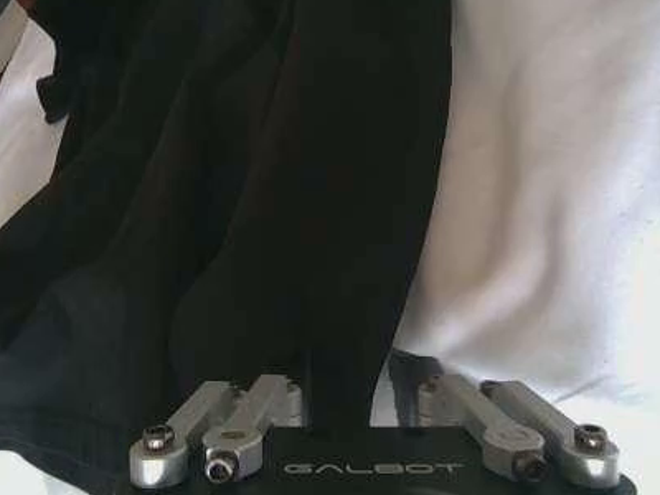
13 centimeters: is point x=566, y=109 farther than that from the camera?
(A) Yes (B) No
A
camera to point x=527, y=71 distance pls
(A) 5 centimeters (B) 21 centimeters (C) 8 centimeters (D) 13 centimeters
B
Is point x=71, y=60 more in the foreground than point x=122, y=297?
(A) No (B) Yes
A
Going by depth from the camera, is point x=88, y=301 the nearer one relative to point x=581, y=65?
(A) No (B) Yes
A
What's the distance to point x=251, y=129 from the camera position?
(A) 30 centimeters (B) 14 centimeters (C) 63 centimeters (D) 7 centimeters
A
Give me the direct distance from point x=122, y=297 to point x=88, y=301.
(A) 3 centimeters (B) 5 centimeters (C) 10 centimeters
A
